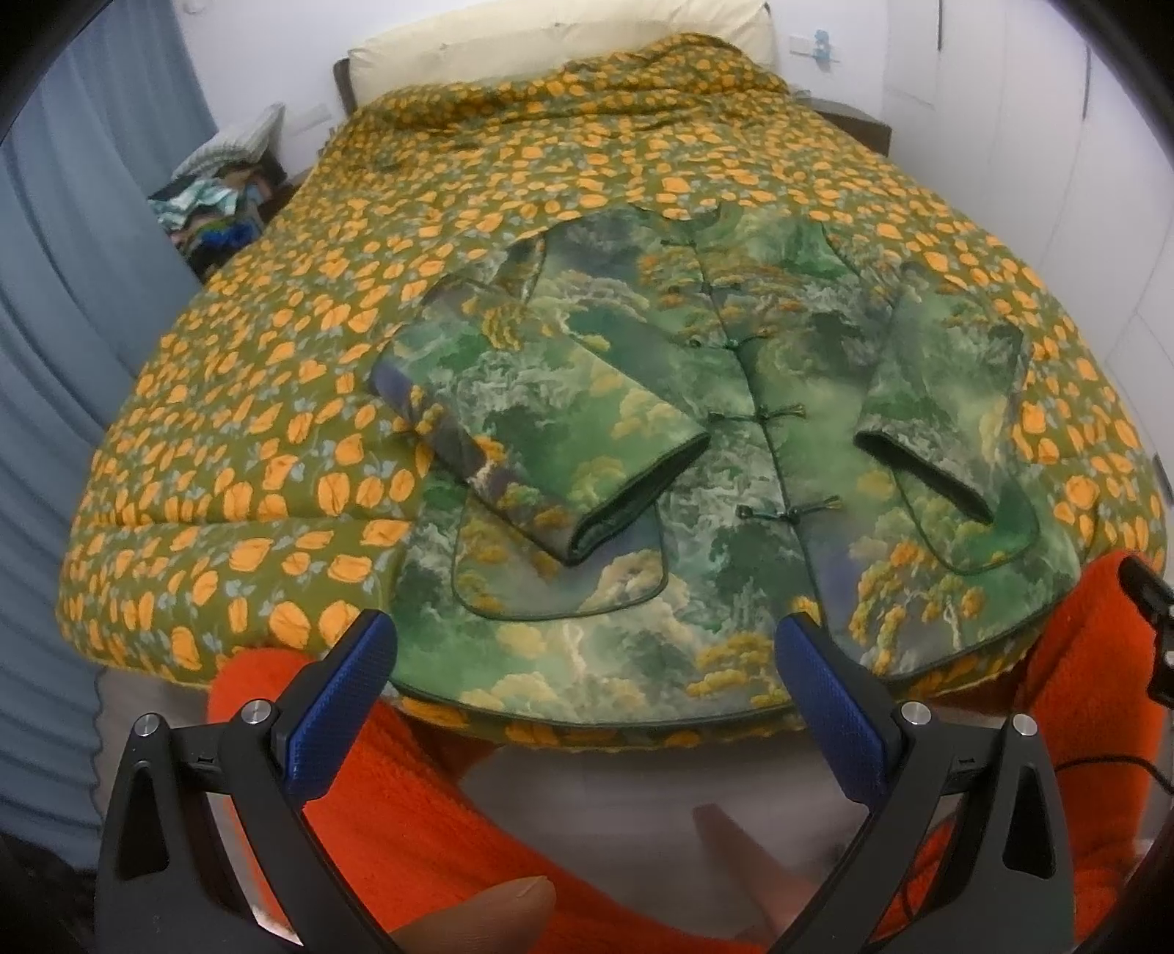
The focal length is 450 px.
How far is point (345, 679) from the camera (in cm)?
8.4
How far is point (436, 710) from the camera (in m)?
0.26
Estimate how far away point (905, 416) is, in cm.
31.4
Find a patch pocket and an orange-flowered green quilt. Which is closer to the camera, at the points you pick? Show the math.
Patch pocket: pixel (503, 577), depth ≈ 29.1 cm
Orange-flowered green quilt: pixel (254, 498), depth ≈ 39.5 cm
Compare the depths: 29.1 < 39.5
Answer: patch pocket
